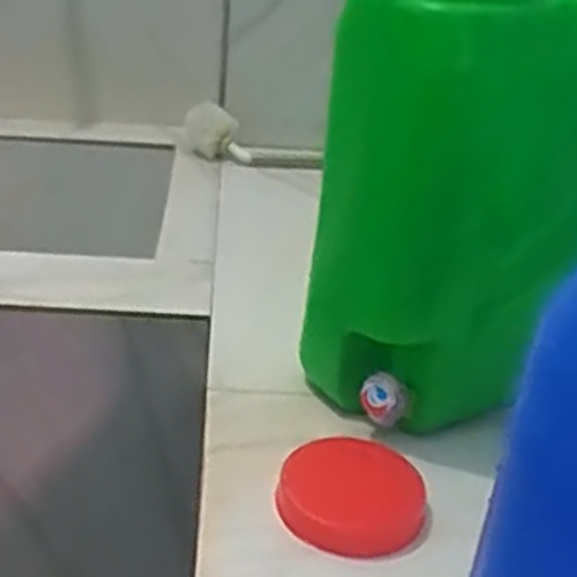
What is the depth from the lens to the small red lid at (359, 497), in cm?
76.7
